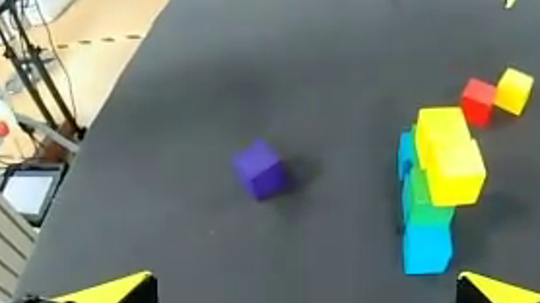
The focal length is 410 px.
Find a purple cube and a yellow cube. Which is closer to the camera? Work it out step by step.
Purple cube: pixel (263, 173), depth ≈ 32.6 cm
Yellow cube: pixel (457, 168), depth ≈ 23.5 cm
Compare the depths: 23.5 < 32.6
Answer: yellow cube
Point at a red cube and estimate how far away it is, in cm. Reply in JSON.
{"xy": [478, 92], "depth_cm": 37.2}
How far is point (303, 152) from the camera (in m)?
0.374
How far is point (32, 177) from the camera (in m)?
0.925
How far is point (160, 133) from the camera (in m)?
0.407
